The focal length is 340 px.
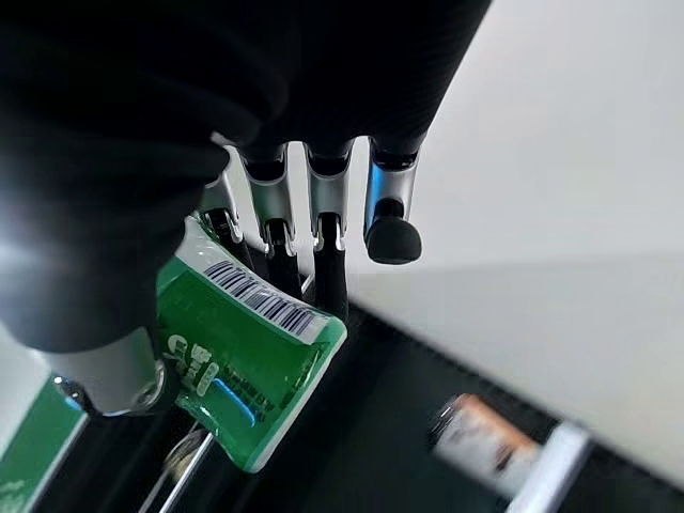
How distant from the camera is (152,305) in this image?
0.223ft

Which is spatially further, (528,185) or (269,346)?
(528,185)

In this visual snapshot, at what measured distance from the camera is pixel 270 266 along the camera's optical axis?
15.2 centimetres

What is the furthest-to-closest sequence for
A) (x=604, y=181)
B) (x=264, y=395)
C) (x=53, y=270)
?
(x=604, y=181) → (x=264, y=395) → (x=53, y=270)

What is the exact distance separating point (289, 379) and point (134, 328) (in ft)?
0.15

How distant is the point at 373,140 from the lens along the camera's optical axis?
0.10 m

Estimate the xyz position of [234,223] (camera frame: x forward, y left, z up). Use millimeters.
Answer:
(143, 38, 21)

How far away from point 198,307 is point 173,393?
0.03 m

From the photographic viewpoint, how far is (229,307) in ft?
0.34

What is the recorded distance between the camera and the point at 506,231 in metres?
0.43

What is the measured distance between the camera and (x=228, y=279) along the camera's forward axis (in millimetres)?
112

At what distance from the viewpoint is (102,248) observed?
5.3 cm

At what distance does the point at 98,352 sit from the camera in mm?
64

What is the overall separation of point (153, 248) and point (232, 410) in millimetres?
60

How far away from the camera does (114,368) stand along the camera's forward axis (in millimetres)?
69

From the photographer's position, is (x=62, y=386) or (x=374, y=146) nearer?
(x=62, y=386)

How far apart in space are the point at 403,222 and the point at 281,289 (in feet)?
0.22

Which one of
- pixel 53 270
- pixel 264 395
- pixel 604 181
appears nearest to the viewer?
pixel 53 270

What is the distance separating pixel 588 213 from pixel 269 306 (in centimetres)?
40.5

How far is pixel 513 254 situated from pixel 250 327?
42.4 cm

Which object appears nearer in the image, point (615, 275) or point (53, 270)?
point (53, 270)

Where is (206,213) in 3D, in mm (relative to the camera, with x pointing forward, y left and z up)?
(134, 47, 24)

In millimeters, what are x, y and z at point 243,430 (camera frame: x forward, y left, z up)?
(97, 23, -44)
